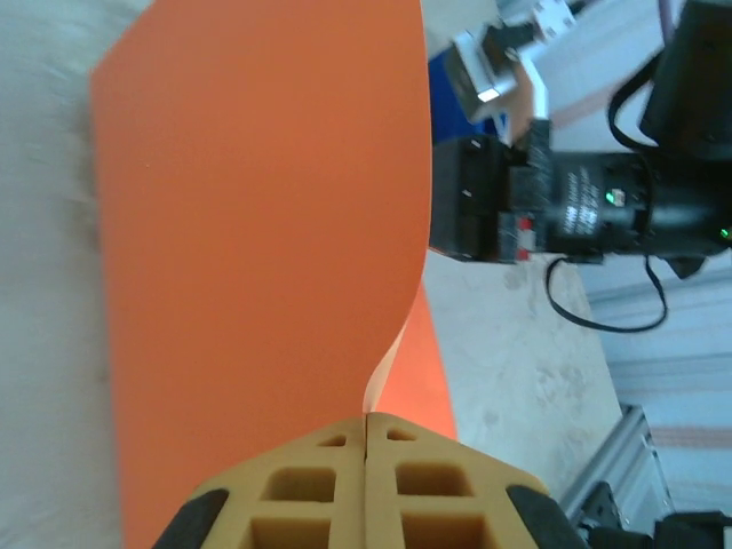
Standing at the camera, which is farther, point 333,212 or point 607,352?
point 607,352

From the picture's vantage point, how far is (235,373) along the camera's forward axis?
142 mm

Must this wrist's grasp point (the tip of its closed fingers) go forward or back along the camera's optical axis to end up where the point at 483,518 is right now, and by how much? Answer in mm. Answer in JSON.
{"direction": "back", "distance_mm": 36}

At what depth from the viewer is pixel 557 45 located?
69.7 cm

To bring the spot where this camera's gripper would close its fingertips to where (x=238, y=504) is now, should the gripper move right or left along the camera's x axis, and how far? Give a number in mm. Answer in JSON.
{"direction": "left", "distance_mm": 18}

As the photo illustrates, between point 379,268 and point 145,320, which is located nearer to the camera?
point 379,268

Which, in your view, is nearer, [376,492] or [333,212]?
[376,492]

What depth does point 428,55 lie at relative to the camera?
0.506 meters

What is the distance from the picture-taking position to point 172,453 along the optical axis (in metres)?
0.170

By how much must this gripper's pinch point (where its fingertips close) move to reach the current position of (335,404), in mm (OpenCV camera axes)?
(-7, -1, 18)

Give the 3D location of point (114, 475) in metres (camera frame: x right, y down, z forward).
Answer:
(-0.118, 0.097, 0.211)

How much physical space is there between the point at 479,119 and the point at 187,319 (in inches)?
7.89

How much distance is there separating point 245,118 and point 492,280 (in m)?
0.390

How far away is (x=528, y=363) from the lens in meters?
0.496

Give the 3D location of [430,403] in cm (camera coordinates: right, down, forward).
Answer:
(4.2, 8.0, 27.1)

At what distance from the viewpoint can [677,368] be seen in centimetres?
65.8

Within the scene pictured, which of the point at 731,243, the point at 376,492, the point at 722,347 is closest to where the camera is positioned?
the point at 376,492

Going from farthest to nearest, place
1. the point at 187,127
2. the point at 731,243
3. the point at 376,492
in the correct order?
the point at 731,243
the point at 187,127
the point at 376,492

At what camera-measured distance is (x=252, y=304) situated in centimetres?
13.7

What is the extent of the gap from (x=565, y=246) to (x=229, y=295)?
17.5 cm

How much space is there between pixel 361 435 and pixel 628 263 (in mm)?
724

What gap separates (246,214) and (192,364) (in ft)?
0.199

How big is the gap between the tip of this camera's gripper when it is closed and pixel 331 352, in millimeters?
26

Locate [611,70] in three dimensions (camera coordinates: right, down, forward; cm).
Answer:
(37.0, -29.8, 65.2)

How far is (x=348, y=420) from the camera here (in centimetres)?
8.7

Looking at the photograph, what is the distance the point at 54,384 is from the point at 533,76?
0.904ft

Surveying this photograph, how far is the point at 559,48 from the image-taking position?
69.7 centimetres
